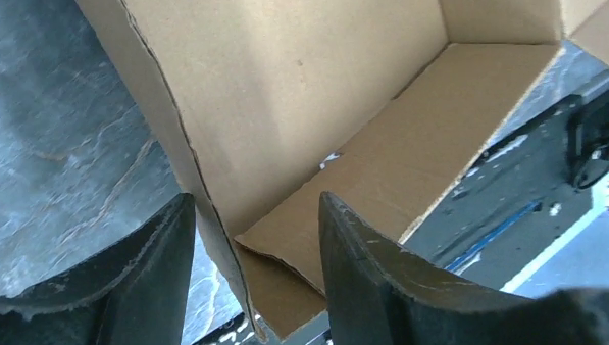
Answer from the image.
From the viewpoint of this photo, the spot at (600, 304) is 3.6 centimetres away.
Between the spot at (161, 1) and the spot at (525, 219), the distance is 31.9 centimetres.
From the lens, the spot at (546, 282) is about 40.9 centimetres away.
